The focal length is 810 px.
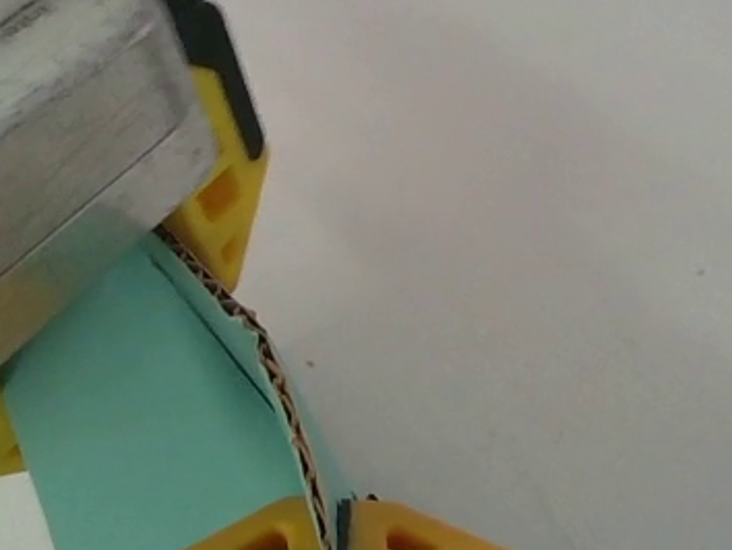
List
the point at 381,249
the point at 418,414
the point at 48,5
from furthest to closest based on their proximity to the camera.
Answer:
the point at 381,249
the point at 418,414
the point at 48,5

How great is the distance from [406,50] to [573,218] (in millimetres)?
131

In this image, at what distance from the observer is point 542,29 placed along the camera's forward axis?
1.144 feet

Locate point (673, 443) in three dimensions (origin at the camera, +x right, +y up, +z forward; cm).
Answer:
(8.3, -4.5, 22.1)

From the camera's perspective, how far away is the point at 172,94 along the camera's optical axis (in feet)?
0.302

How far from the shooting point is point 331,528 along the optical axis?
8.3cm

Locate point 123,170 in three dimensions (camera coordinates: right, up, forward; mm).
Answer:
(-28, 12, 91)

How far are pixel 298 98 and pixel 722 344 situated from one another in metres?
0.211

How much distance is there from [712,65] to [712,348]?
0.129 metres

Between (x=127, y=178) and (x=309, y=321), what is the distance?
192mm

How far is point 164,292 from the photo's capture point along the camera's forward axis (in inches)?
5.24

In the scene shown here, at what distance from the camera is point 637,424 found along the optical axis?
0.746 ft

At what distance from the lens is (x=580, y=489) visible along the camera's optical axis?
221 millimetres

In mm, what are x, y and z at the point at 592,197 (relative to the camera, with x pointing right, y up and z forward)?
(79, 27, 282)

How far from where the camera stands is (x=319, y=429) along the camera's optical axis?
0.825 ft

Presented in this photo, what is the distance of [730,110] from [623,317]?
9.8 cm

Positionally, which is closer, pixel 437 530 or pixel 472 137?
pixel 437 530

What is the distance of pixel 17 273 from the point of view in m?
0.086

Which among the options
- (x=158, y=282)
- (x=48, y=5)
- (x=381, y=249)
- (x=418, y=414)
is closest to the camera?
(x=48, y=5)

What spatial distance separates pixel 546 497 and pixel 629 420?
0.032m

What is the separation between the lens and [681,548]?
20.5 centimetres

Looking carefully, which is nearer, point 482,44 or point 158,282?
point 158,282
